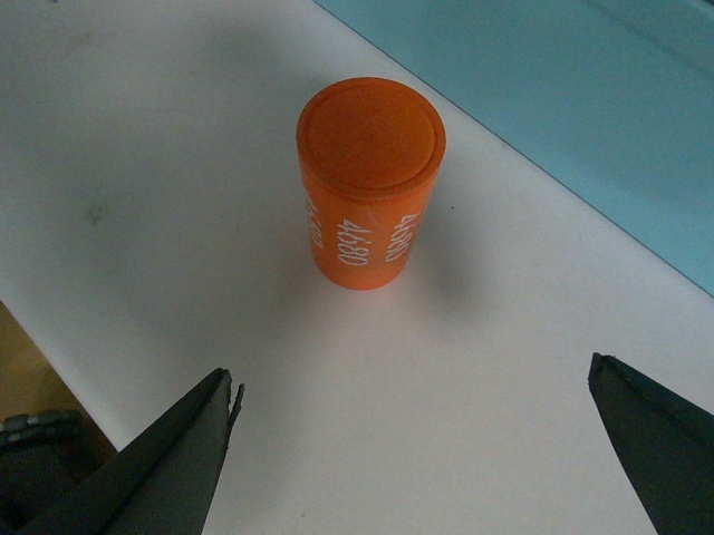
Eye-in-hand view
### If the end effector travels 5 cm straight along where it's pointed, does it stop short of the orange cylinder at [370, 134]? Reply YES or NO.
YES.

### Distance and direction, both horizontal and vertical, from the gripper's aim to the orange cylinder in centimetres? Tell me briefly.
Shift it 0.4 cm to the left and 3.8 cm up.

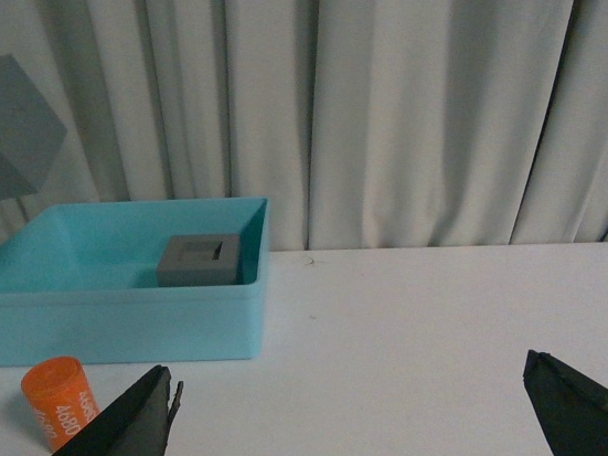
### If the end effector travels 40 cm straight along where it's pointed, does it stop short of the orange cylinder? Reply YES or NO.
NO.

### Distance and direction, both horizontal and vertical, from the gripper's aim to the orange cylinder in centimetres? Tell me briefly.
Shift it 20.0 cm to the left and 18.5 cm down.

